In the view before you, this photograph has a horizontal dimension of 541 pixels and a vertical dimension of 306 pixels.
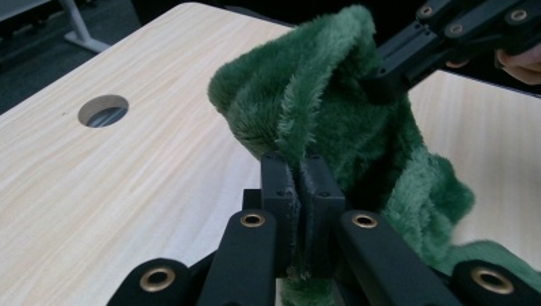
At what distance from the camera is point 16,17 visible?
153.8 cm

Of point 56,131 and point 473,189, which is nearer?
point 473,189

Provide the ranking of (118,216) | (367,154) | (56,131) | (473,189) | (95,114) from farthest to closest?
(95,114), (56,131), (473,189), (118,216), (367,154)

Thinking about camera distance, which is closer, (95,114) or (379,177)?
(379,177)

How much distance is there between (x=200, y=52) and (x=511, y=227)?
0.364 meters

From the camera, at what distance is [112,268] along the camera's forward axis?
0.200m

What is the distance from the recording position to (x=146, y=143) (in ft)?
0.901

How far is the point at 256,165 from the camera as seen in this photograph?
0.264 metres

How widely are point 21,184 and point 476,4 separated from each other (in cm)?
34.0

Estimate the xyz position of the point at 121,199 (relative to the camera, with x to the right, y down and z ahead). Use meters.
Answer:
(-0.121, 0.037, 0.235)

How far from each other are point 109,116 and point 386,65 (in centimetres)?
27.9

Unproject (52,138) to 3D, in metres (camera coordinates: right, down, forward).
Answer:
(-0.208, -0.014, 0.275)

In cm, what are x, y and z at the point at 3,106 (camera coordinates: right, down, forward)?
(-115.9, -20.1, 124.5)

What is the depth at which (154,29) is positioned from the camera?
15.94 inches

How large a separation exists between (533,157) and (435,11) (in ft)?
0.739

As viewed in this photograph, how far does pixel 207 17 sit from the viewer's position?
1.412ft

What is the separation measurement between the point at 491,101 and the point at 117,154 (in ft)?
1.304

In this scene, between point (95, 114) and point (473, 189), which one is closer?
point (473, 189)

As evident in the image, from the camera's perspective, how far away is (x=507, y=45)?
0.141 metres

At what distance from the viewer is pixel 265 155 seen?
0.334 ft

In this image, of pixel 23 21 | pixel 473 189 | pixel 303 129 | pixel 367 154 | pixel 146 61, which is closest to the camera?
pixel 303 129

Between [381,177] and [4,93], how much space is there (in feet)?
5.641

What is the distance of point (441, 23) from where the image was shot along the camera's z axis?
15.5 cm
